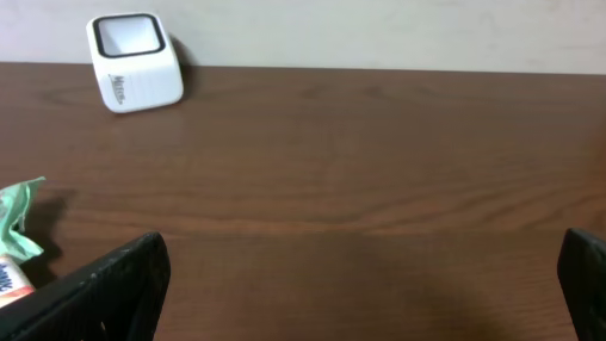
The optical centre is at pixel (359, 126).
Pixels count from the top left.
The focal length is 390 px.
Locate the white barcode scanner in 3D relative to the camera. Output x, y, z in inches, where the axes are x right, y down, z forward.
[-10.1, -2.8, 17.4]

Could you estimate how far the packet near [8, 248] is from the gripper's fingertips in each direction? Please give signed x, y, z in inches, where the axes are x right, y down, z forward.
[-9.1, 1.8, 6.2]

